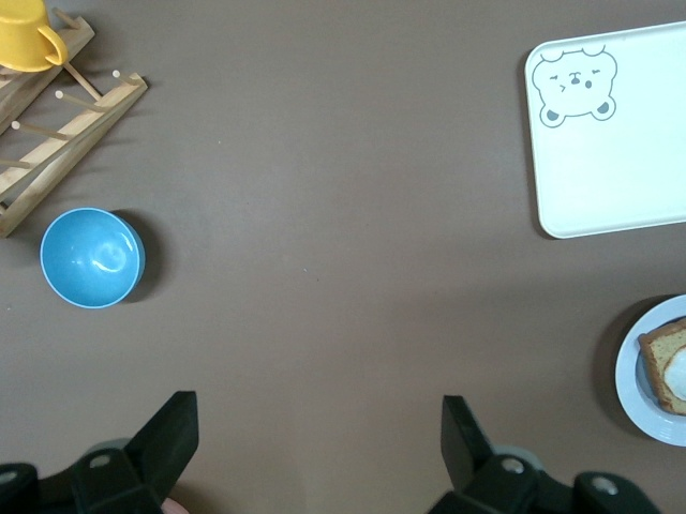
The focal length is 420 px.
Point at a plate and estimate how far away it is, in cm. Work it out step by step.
Position in the image: (606, 96)
Opposite edges: (603, 34), (622, 229)
Apparent span = √((622 − 603)² + (229 − 34)²) = 196 px
True span ≈ 26.8 cm
Distance = focal length × true span ÷ apparent span = 420 × 26.8 ÷ 196 = 57.4 cm
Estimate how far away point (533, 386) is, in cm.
61.1
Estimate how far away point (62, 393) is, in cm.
62.5
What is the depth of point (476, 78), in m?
0.573
